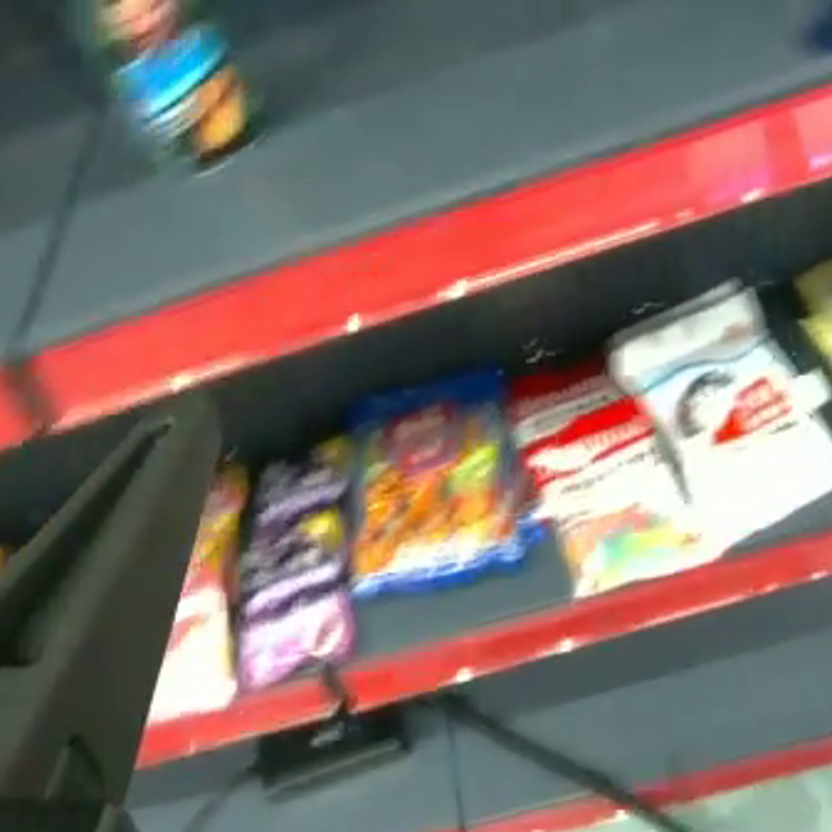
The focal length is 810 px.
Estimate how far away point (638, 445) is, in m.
0.71
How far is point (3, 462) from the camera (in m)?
0.88
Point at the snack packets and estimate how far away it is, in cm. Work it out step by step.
Position in the image: (425, 482)
Opposite edges: (358, 495), (524, 468)
Span in the image = √((524 - 358)² + (495 - 468)²) = 168 px
Physical span ≈ 16.2 cm
Depth = focal length · physical span / span in the image = 810 · 16.2 / 168 = 78.1 cm
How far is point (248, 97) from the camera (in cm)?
53.5
